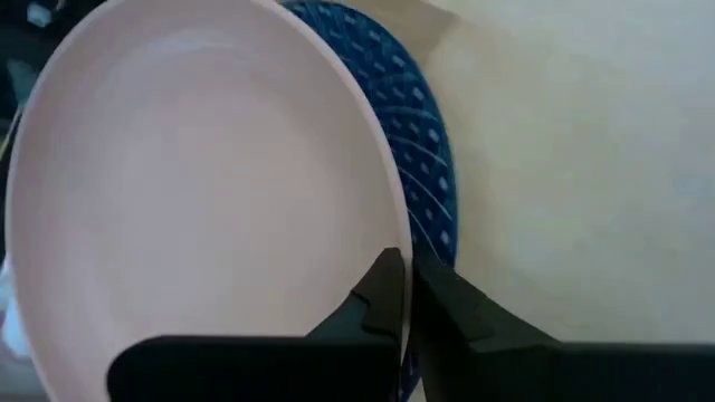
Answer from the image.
Estimate how far from the lens the spot at pixel [275, 292] is.
=> Somewhere near 0.137m.
Where along the depth axis is the spot at pixel [105, 120], counting from the camera?
=> 0.160m or so.
Does the spot at pixel [505, 85] fall at a range of less than 0.06m from the camera? (yes/no)
=> no
Compute the depth of the spot at pixel [474, 68] in camera coordinates.
=> I'd estimate 0.139m.
Can you estimate how far the spot at pixel [275, 292] is from the spot at pixel [474, 68]?
=> Around 0.115m, point to point.
Say which is more distant from the camera: the spot at pixel [555, 206] or the spot at pixel [539, 383].
=> The spot at pixel [555, 206] lies farther out.
